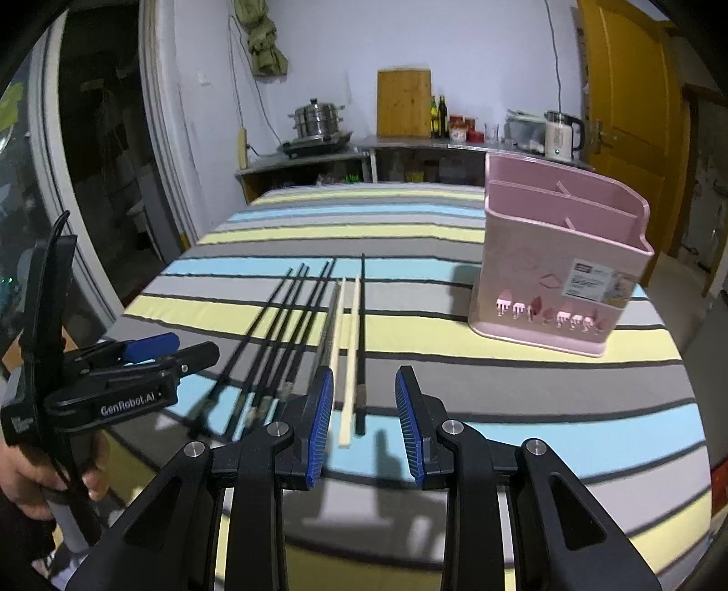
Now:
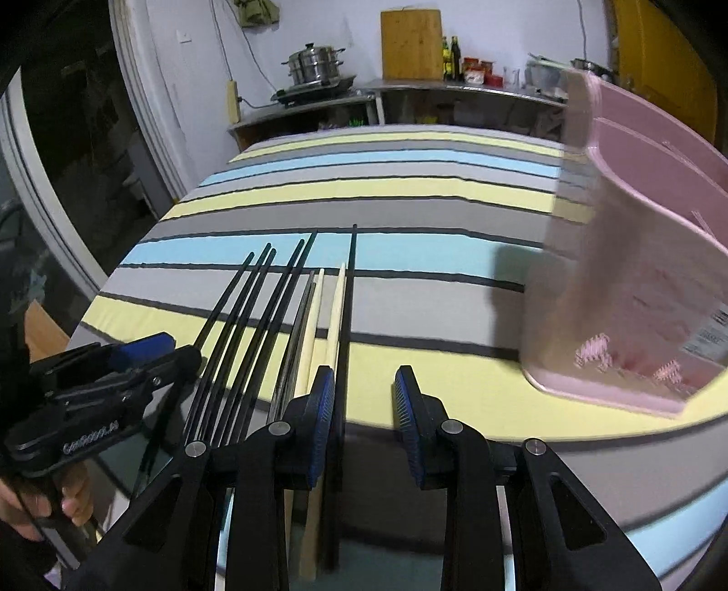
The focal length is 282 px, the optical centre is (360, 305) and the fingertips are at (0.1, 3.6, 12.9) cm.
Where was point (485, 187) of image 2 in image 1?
[453, 229]
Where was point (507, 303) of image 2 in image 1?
[461, 294]
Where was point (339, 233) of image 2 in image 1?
[352, 258]
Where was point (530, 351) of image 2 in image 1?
[473, 317]
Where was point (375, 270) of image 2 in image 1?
[378, 278]
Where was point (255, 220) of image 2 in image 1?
[287, 248]
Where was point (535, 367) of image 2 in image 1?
[476, 322]
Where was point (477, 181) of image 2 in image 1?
[447, 226]
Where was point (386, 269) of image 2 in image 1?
[385, 278]
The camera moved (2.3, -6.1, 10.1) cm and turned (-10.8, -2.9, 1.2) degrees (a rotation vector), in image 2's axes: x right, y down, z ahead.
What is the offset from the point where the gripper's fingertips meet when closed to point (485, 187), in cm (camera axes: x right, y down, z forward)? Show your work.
In image 1: (453, 229)
Lens distortion: too large to triangulate
Estimated depth ≈ 24.9 cm
Right of the camera ≈ 12.8 cm
Down from the camera ≈ -12.1 cm
From the fingertips = (right, down, depth) - fingertips = (12.8, -12.1, 24.9) - (0.1, 3.6, 12.9) = (12.7, -15.7, 12.0) cm
Is that point where the fingertips would close? no
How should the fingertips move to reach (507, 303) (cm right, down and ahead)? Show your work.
In image 1: (461, 294)
Lens distortion: noticeable, but triangulation still works here
With the camera's turn undone = (461, 294) rotated by (10.8, 2.9, -1.2) degrees = (480, 237)
Disparity in y = 237 - 303 = -66 px
Pixels from centre = 237 - 305 = -68 px
Depth = (focal length × move down - pixels from centre × move ahead) / disparity = (282 × (-6.1) - (-68) × 10.1) / (-66) = (-1720.2 - (-686.8)) / (-66) = -1033.4 / (-66) = 15.7 cm
Right of the camera ≈ 9.1 cm
Down from the camera ≈ -0.1 cm
From the fingertips = (right, down, depth) - fingertips = (9.1, -0.1, 15.7) - (0.1, 3.6, 12.9) = (9.0, -3.7, 2.8) cm
Is that point where the fingertips would close? no
